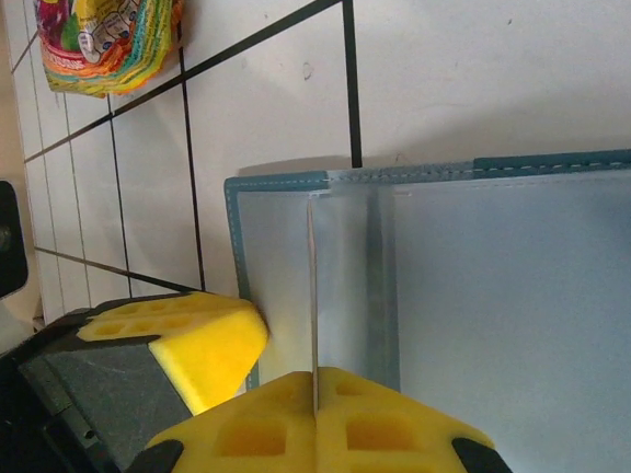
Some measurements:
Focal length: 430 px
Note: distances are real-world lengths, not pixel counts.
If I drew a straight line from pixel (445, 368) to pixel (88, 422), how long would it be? Looks like 11.2 centimetres.
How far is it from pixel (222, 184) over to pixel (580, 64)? It comes to 13.1 centimetres.
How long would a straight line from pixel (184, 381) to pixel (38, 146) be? Just about 39.5 centimetres.
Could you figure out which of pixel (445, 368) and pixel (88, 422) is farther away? That would be pixel (88, 422).
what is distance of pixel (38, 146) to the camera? The depth is 42.0 centimetres.
